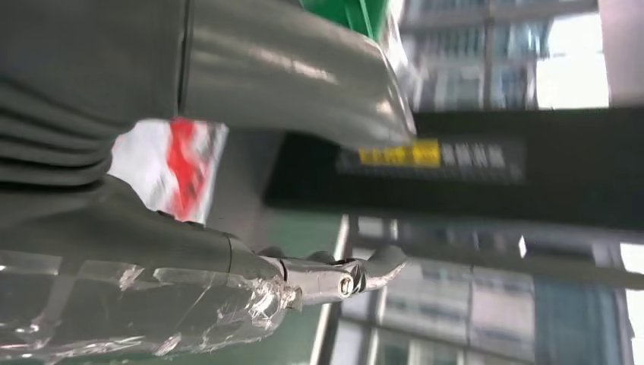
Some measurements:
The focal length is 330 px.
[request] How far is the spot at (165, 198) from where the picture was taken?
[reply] 30 cm
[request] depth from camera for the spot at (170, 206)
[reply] 31 cm
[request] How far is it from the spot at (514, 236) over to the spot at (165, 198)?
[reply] 35 cm
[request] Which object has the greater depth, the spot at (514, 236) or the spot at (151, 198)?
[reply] The spot at (514, 236)
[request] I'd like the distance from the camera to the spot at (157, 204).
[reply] 30 cm
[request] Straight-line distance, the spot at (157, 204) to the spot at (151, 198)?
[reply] 1 cm
